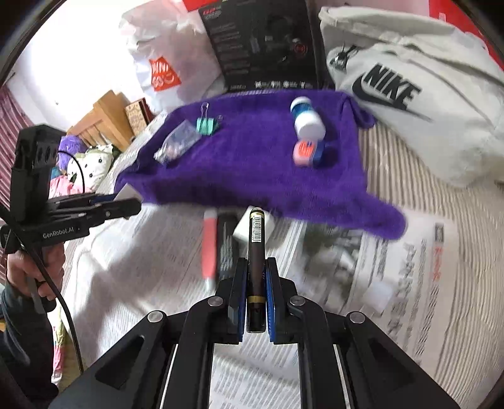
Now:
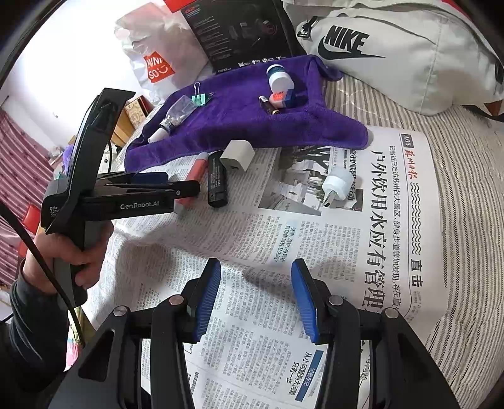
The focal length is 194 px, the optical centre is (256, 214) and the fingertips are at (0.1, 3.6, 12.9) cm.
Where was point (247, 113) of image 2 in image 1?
[266, 163]
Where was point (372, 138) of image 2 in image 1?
[406, 226]
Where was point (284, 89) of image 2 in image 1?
[313, 139]
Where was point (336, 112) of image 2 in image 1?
[376, 195]
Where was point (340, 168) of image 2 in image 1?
[369, 265]
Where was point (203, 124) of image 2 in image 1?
[210, 162]
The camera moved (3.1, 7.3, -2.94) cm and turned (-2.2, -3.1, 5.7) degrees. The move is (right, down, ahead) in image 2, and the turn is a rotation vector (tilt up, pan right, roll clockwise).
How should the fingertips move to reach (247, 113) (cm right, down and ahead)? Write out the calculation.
In image 1: (266, 163)
Lens distortion: too large to triangulate
Depth ≈ 26.2 cm
Right of the camera ≈ -1.3 cm
Down from the camera ≈ -15.0 cm
Offset = (right, down, depth) − fingertips = (-1.3, -15.0, 26.2) − (0.1, 3.6, 12.9) = (-1.4, -18.6, 13.3) cm
Between the fingers? no
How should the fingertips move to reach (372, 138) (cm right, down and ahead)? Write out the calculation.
In image 1: (406, 226)
Lens distortion: too large to triangulate
Depth ≈ 17.0 cm
Right of the camera ≈ 12.5 cm
Down from the camera ≈ -8.1 cm
Offset = (right, down, depth) − fingertips = (12.5, -8.1, 17.0) − (0.1, 3.6, 12.9) = (12.4, -11.7, 4.1) cm
Between the fingers? no
